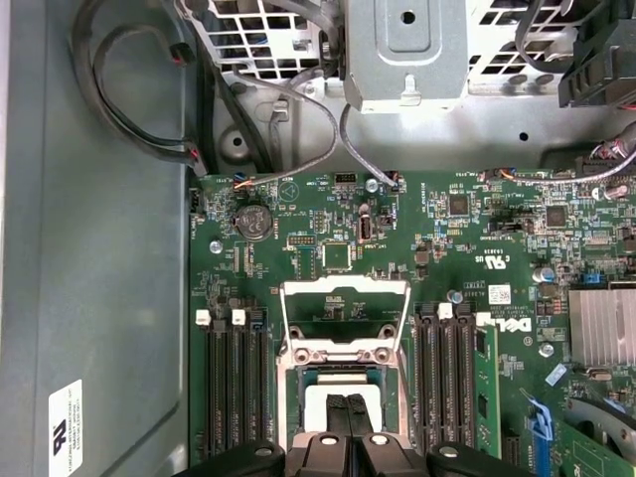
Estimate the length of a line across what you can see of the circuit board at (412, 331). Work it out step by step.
Actual size ≈ 15.7 cm
Edge pixels: (412, 173), (412, 439)
Apparent size = 439 - 173 = 266 px
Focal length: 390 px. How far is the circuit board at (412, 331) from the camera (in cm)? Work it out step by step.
Distance = focal length * actual size / apparent size = 390 * 15.7 / 266 = 23.0 cm
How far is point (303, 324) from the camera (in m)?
0.234
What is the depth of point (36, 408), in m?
0.114
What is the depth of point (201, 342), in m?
0.234
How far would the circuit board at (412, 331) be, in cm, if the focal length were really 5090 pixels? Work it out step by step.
Distance = focal length * actual size / apparent size = 5090 * 15.7 / 266 = 300.4 cm
